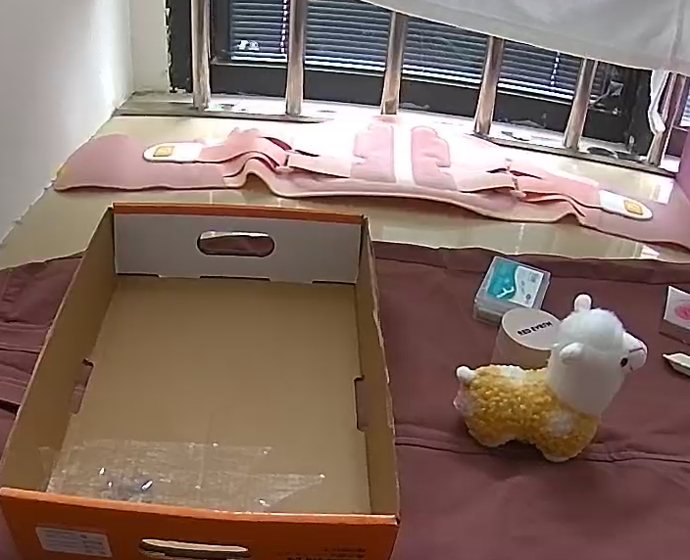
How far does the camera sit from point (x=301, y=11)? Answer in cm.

From the lens, point (x=301, y=11) is about 93.8 cm away.

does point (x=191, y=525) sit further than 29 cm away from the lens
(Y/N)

Y

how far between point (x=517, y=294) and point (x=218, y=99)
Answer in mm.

The estimated distance from point (x=218, y=99) to point (x=517, y=294) is 597 mm.

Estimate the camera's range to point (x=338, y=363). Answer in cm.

Point (x=338, y=363) is at a depth of 57.7 cm.

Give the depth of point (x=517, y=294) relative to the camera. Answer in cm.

From the lens, point (x=517, y=294) is about 65.4 cm away.

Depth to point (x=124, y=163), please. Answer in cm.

The distance from the camera to point (x=124, y=163) is 86.8 cm.

